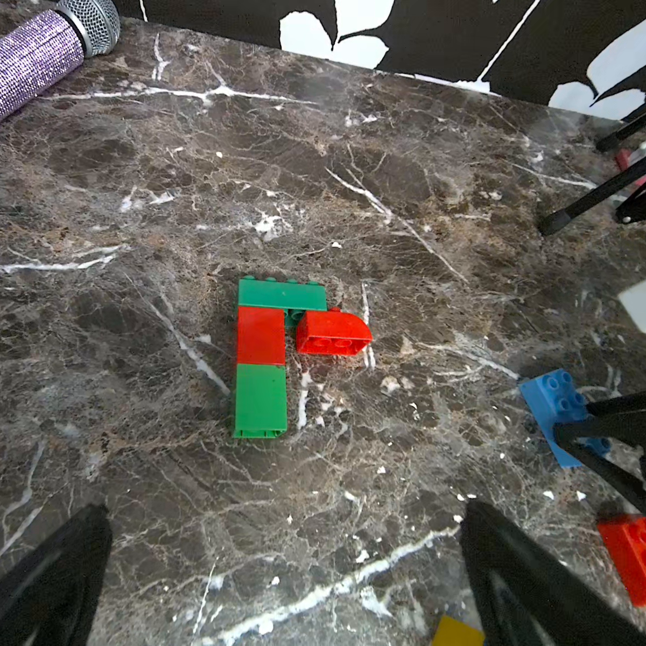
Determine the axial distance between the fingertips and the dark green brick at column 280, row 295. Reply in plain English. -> It's 17.1 cm.
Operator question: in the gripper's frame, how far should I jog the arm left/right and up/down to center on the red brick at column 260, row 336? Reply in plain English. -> Shift 1.3 cm to the left and 3.3 cm down.
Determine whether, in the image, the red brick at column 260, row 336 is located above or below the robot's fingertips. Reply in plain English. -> The red brick at column 260, row 336 appears above the robot's fingertips in the image.
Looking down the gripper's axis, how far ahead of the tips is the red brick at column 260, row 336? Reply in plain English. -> Roughly 14.5 cm ahead of the tips.
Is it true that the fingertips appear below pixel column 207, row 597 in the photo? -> No.
